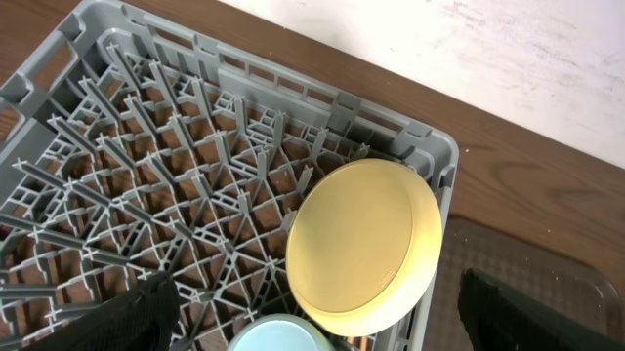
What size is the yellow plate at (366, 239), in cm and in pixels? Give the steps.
Actual size ≈ 17.3 cm
Opposite edges: (326, 329), (402, 164)
Apparent size = √((402 - 326)² + (329 - 164)²) = 182 px
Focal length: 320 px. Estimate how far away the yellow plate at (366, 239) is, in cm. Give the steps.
Distance from the camera = focal length · actual size / apparent size = 320 · 17.3 / 182 = 30.4 cm
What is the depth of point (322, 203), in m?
0.36
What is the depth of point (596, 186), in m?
0.53
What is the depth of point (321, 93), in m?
0.40
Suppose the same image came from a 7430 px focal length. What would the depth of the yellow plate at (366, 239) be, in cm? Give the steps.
Distance from the camera = focal length · actual size / apparent size = 7430 · 17.3 / 182 = 706.3 cm
